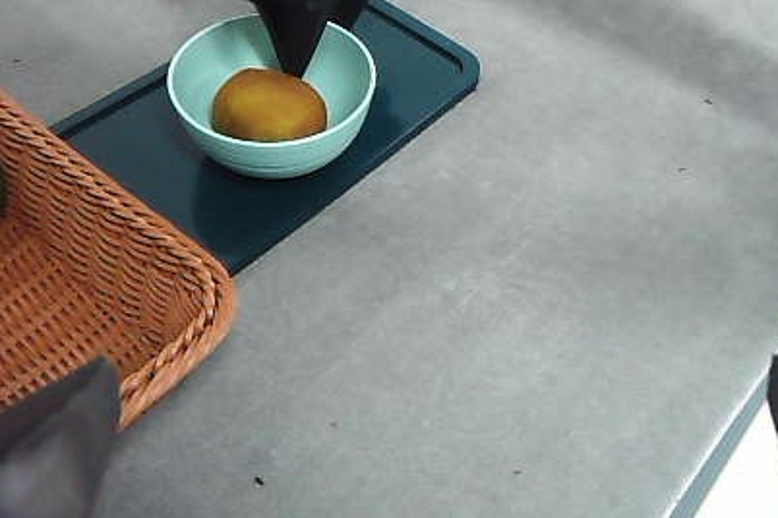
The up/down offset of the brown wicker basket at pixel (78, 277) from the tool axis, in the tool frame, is 5.8 in down.
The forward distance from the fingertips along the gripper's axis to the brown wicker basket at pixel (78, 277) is 12.3 in.
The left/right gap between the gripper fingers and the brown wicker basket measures 7.8 in to the left.
